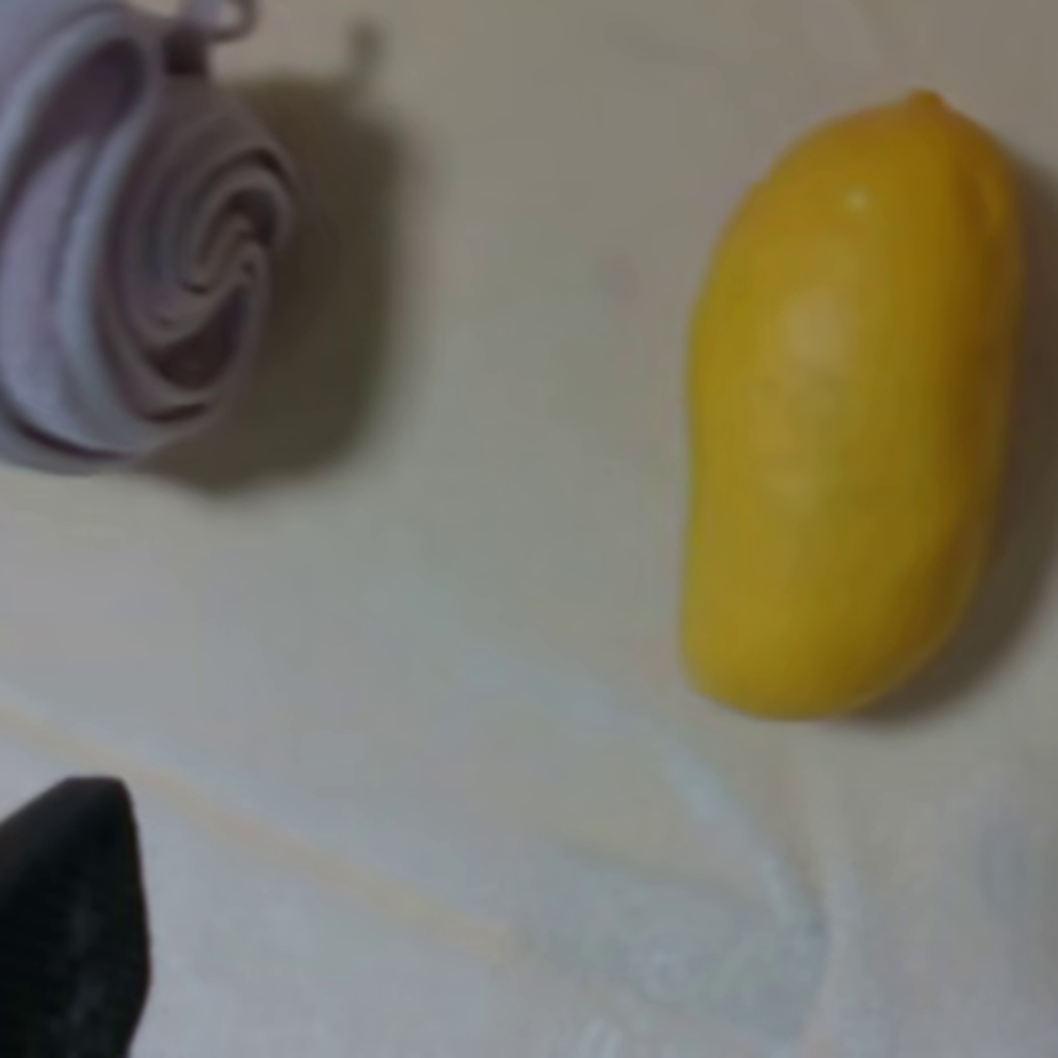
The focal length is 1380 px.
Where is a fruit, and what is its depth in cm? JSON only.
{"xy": [856, 334], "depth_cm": 23.8}
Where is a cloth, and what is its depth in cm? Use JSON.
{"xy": [94, 201], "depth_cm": 25.4}
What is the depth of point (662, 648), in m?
0.306
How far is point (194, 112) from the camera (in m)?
0.272
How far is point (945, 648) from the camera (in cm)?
29.0
